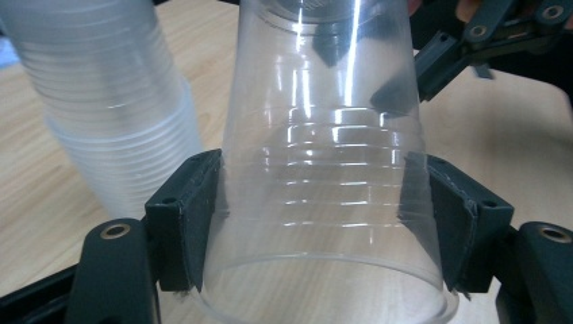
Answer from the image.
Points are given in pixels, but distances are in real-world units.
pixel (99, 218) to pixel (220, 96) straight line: 6.7 inches
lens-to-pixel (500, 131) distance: 11.8 inches
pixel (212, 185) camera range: 3.5 inches
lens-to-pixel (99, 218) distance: 8.1 inches
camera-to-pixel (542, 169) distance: 10.4 inches
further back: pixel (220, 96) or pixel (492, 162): pixel (220, 96)
